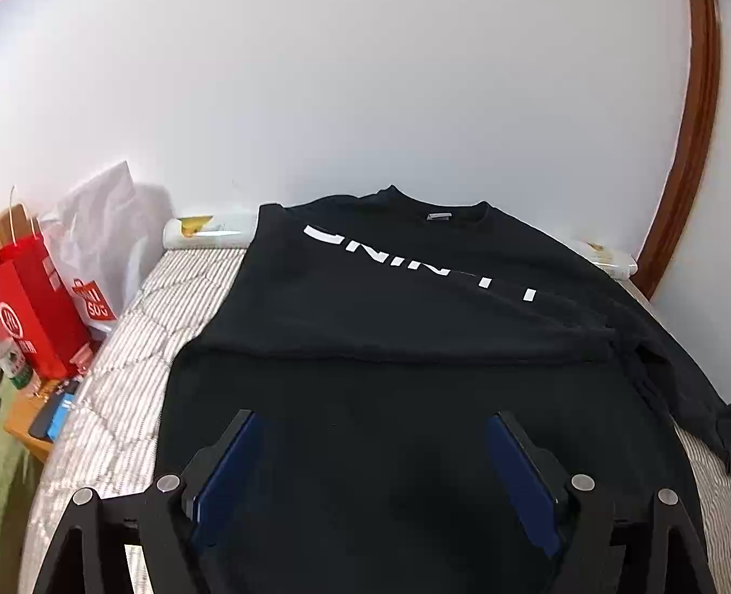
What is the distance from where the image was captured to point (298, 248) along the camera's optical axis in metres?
0.45

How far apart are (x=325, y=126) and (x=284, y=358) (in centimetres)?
35.7

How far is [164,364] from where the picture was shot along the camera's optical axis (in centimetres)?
31.4

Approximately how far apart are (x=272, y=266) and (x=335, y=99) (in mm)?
274

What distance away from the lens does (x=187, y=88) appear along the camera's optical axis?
1.328ft

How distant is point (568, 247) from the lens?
51.2 centimetres

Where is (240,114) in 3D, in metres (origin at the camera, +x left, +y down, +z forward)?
(0.199, -0.291, 0.446)

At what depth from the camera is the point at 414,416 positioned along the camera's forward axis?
0.905 ft

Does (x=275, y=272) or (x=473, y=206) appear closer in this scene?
(x=275, y=272)

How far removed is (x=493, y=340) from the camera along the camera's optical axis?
36.0 centimetres

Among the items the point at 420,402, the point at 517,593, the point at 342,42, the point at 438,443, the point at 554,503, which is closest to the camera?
the point at 554,503

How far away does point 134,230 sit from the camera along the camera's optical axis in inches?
18.42

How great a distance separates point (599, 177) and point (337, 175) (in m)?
0.50

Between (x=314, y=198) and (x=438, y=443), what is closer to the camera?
(x=438, y=443)

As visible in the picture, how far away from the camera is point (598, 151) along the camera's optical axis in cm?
47.1

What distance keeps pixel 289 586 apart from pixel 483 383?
0.829ft

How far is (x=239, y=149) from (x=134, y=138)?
21.5 cm

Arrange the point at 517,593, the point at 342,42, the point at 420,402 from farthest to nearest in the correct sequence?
the point at 342,42, the point at 420,402, the point at 517,593

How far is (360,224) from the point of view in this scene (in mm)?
498

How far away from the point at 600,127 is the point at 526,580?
0.68 meters

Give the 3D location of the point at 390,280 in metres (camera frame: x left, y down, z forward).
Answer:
(-0.032, -0.022, 0.437)

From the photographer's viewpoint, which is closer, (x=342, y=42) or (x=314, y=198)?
(x=342, y=42)

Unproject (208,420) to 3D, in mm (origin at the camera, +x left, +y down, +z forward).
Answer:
(139, 105, 255)
